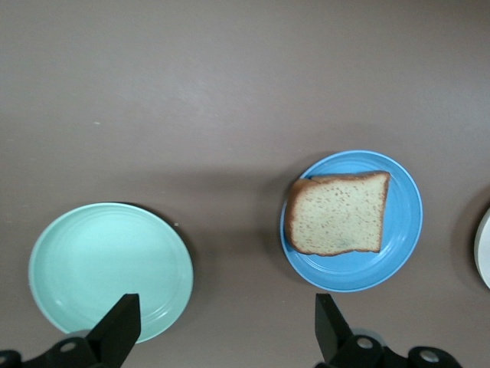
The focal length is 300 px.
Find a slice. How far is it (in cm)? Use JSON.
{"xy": [338, 221], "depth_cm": 37.7}
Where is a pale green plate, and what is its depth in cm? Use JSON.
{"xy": [107, 268], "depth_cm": 39.6}
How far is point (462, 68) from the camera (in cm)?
39.6
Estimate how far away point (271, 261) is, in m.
0.422
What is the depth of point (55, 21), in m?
0.340
